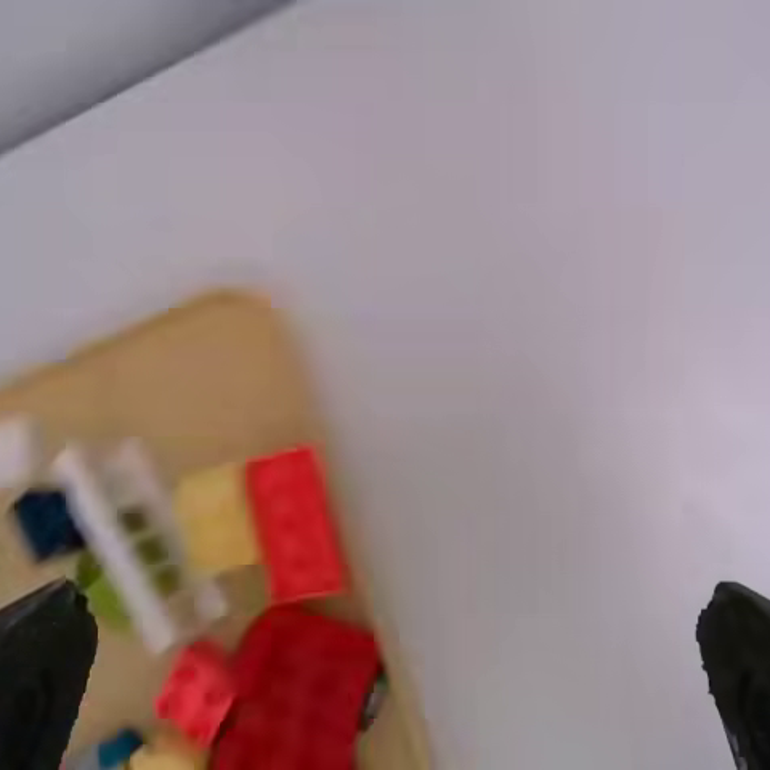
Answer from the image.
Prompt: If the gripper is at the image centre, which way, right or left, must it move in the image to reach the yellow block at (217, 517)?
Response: Left

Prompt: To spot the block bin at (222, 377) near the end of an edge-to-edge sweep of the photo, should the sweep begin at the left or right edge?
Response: Right

